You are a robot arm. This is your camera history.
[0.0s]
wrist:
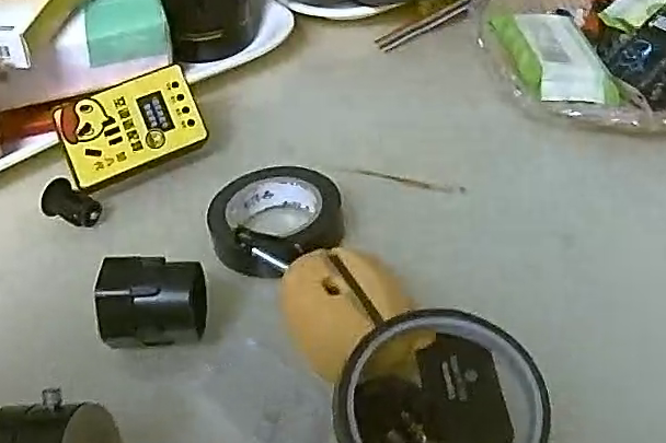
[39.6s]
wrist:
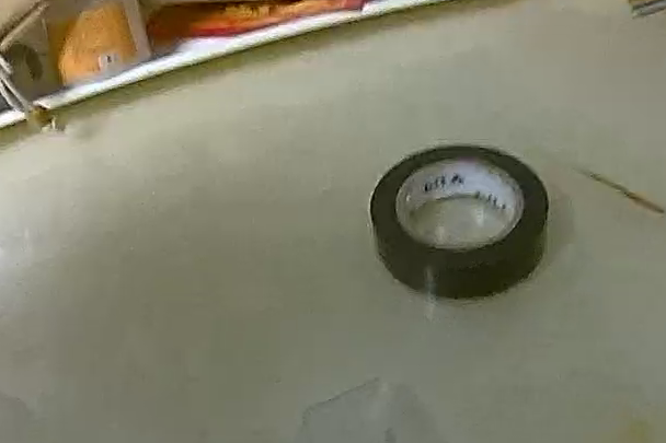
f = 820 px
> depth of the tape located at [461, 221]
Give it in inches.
13.7
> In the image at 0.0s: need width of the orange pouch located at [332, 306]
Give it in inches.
2.0
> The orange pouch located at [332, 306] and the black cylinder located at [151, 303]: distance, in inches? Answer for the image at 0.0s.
3.4
